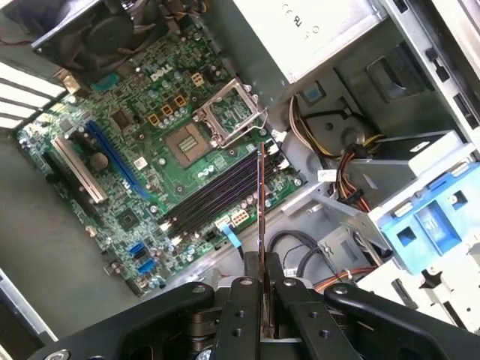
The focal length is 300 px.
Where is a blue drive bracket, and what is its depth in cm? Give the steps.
Position in the image: (442, 217)
Endpoints: (423, 190), (460, 243)
Span in pixels = sqrt((460 - 423)^2 + (243 - 190)^2) = 65 px
Actual span: about 4.4 cm
Distance = focal length * actual span / span in pixels = 300 * 4.4 / 65 = 20.3 cm
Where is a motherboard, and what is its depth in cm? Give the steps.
Position in the image: (148, 157)
Endpoints: (78, 216), (253, 96)
Span in pixels = sqrt((253 - 78)^2 + (216 - 96)^2) = 212 px
Actual span: about 24.8 cm
Distance = focal length * actual span / span in pixels = 300 * 24.8 / 212 = 35.1 cm
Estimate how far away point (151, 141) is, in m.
0.344
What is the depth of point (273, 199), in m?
0.353
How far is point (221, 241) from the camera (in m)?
0.358
